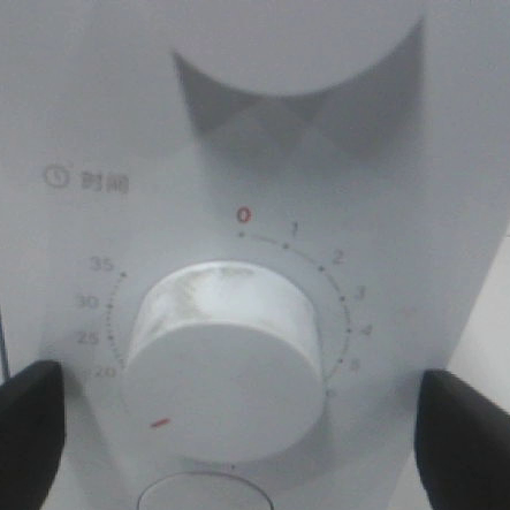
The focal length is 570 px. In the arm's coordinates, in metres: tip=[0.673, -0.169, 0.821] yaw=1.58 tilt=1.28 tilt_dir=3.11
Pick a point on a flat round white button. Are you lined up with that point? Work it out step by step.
Flat round white button: at (204, 507)
Going straight down, the gripper lands at: (250, 405)
Error right in the image ~ -0.006 m
Error up in the image ~ 0.001 m
Image right, in the arm's axes = (cos(yaw), sin(yaw)) = (cos(1.58), sin(1.58)) = (-0.009, 1.000)
Image up, in the arm's axes = (-sin(yaw), cos(yaw)) = (-1.000, -0.009)
Move = error right * image right + error up * image up = -0.006 * (-0.009, 1.000) + 0.001 * (-1.000, -0.009) = (-0.001, -0.006) m
Target = tip + move = (0.673, -0.169) + (-0.001, -0.006) = (0.672, -0.175) m
Distance to move = sqrt((-0.001)**2 + (-0.006)**2) = 0.006 m
Lined up (within 0.02 m)? 0.006 < 0.02, so yes
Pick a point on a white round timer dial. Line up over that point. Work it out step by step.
White round timer dial: at (223, 370)
Going straight down, the gripper lands at: (250, 405)
Error right in the image ~ -0.008 m
Error up in the image ~ -0.010 m (as if seen from straight overhead; perspective puts the point's pixel above the landing spot)
Image right, in the arm's axes = (cos(yaw), sin(yaw)) = (cos(1.58), sin(1.58)) = (-0.009, 1.000)
Image up, in the arm's axes = (-sin(yaw), cos(yaw)) = (-1.000, -0.009)
Move = error right * image right + error up * image up = -0.008 * (-0.009, 1.000) + (-0.010) * (-1.000, -0.009) = (0.010, -0.008) m
Target = tip + move = (0.673, -0.169) + (0.010, -0.008) = (0.683, -0.177) m
Distance to move = sqrt(0.010**2 + (-0.008)**2) = 0.013 m
Lined up before the move (within 0.02 m)? 0.013 < 0.02, so yes
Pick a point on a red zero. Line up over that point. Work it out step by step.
Red zero: at (243, 214)
Going straight down, the gripper lands at: (250, 405)
Error right in the image ~ -0.008 m
Error up in the image ~ 0.006 m
Image right, in the arm's axes = (cos(yaw), sin(yaw)) = (cos(1.58), sin(1.58)) = (-0.009, 1.000)
Image up, in the arm's axes = (-sin(yaw), cos(yaw)) = (-1.000, -0.009)
Move = error right * image right + error up * image up = -0.008 * (-0.009, 1.000) + 0.006 * (-1.000, -0.009) = (-0.006, -0.008) m
Target = tip + move = (0.673, -0.169) + (-0.006, -0.008) = (0.667, -0.177) m
Distance to move = sqrt((-0.006)**2 + (-0.008)**2) = 0.010 m
Lined up before the move (within 0.02 m)? 0.010 < 0.02, so yes
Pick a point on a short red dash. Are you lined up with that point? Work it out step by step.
Short red dash: at (157, 423)
Going straight down, the gripper lands at: (250, 405)
Error right in the image ~ -0.019 m
Error up in the image ~ -0.011 m
Image right, in the arm's axes = (cos(yaw), sin(yaw)) = (cos(1.58), sin(1.58)) = (-0.009, 1.000)
Image up, in the arm's axes = (-sin(yaw), cos(yaw)) = (-1.000, -0.009)
Move = error right * image right + error up * image up = -0.019 * (-0.009, 1.000) + (-0.011) * (-1.000, -0.009) = (0.011, -0.019) m
Target = tip + move = (0.673, -0.169) + (0.011, -0.019) = (0.684, -0.188) m
Distance to move = sqrt(0.011**2 + (-0.019)**2) = 0.022 m
Lined up (within 0.02 m)? 0.022 >= 0.02, so no
